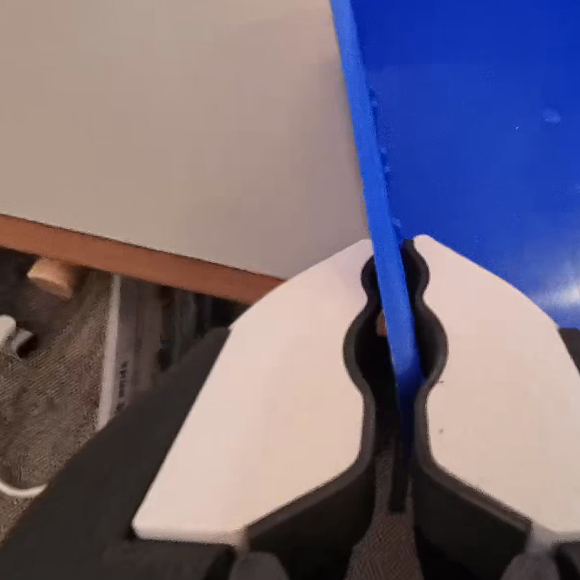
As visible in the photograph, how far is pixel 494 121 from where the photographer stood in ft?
0.755

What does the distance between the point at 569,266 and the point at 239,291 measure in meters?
0.142

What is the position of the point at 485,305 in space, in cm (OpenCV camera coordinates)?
(3.8, 0.3, 9.5)

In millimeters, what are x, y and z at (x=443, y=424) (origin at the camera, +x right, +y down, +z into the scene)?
(23, 19, 74)

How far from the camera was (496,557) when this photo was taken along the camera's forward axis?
0.210 ft

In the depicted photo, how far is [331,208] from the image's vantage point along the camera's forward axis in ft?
0.789

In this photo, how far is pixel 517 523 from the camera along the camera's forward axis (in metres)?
0.060

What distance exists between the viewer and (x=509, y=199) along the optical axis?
21.3 centimetres

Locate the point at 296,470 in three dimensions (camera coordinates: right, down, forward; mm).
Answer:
(2, 24, 72)

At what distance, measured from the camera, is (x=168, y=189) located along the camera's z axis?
255 millimetres

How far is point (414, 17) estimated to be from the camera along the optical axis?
260mm

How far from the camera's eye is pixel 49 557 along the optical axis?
68 millimetres

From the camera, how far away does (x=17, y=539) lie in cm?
7.1
